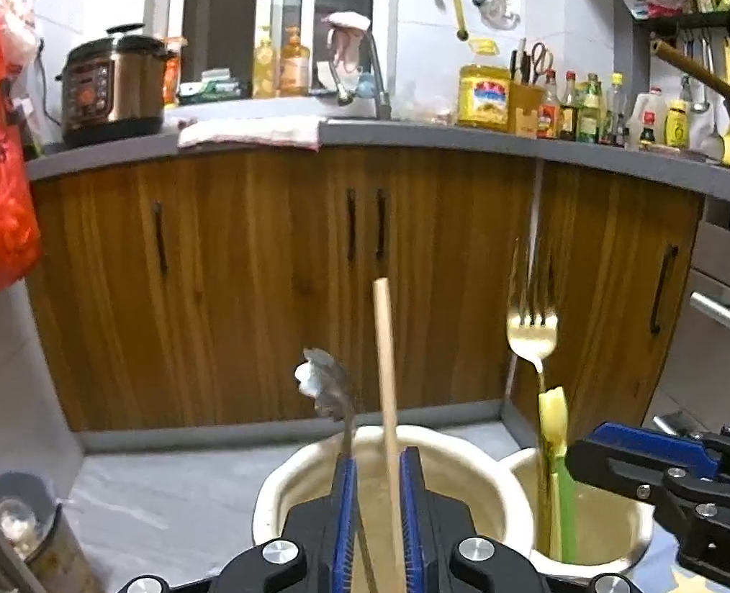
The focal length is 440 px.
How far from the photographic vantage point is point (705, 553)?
0.248 ft

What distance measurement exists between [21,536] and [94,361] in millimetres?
480

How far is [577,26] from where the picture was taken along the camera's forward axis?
3.633 ft

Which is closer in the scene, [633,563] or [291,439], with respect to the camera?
[633,563]

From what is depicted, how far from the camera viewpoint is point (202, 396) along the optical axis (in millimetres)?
989

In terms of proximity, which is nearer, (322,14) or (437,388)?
(437,388)

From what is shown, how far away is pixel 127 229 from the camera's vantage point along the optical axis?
821 millimetres

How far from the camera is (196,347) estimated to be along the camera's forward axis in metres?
0.943

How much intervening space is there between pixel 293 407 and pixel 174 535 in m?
0.424

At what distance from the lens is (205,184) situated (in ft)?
2.717

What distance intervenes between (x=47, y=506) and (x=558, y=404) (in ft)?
2.391

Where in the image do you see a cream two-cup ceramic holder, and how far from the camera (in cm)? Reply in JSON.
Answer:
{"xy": [294, 474], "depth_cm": 13.4}

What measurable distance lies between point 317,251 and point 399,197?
0.204m

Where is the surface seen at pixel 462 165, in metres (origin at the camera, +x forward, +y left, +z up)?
(0.912, -0.205, 0.286)

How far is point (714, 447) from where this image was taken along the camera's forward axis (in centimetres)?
13.8

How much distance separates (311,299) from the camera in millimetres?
958

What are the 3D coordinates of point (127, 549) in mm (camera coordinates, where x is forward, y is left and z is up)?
(740, 521, -521)

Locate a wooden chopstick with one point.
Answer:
[385, 370]

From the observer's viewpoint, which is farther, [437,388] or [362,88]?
[362,88]
